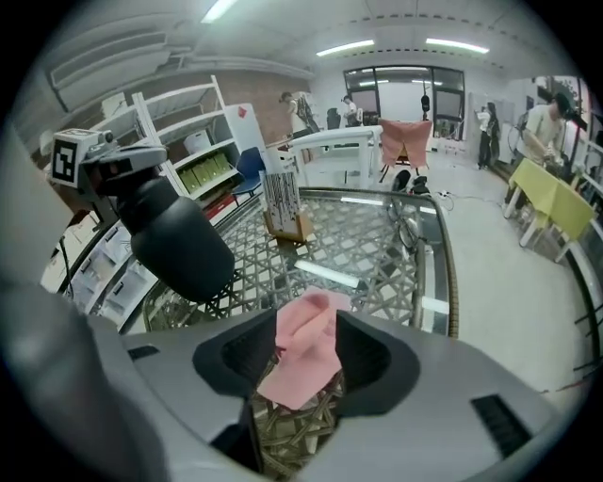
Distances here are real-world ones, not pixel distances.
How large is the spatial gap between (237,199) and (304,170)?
1.424 metres

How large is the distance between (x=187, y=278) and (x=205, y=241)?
70mm

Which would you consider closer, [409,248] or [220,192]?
[409,248]

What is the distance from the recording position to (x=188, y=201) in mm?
192

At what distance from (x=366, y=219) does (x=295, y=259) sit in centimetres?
18.5

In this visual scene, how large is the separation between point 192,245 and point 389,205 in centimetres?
42.5

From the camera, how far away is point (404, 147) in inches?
50.42

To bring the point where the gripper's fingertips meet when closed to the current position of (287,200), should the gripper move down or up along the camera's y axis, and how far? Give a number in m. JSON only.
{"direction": "up", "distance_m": 0.133}

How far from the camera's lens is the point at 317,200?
42.4 centimetres

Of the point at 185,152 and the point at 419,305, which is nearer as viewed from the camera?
the point at 419,305

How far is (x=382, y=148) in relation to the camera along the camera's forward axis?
148.6 cm

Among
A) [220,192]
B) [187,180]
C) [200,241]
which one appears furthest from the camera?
[220,192]

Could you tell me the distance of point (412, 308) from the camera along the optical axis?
15.3 centimetres

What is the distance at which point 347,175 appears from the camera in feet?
7.310

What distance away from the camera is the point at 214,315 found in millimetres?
197

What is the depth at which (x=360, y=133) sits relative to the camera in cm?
67.8

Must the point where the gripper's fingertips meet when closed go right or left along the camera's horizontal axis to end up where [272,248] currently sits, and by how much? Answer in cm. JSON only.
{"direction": "left", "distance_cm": 6.5}

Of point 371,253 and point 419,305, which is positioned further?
point 371,253

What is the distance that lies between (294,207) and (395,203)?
25.4 cm

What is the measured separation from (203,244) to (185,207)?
6.6 centimetres

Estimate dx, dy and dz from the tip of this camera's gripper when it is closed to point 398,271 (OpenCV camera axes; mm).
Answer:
(155, -6, 93)

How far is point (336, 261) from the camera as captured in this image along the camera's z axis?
25.0 centimetres

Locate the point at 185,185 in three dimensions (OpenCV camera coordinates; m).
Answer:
(-1.569, -0.737, 1.467)

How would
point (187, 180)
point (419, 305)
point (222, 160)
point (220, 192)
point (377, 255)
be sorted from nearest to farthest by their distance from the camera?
1. point (419, 305)
2. point (377, 255)
3. point (187, 180)
4. point (222, 160)
5. point (220, 192)

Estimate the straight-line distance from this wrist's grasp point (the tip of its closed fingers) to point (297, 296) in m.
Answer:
0.115

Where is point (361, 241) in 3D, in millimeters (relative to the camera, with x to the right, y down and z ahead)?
(112, -1, 268)

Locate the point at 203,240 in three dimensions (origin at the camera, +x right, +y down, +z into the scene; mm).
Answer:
(-169, -2, 209)
